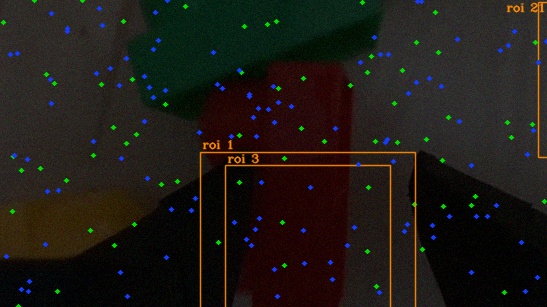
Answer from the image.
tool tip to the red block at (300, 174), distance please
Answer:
approximately 0.9 in
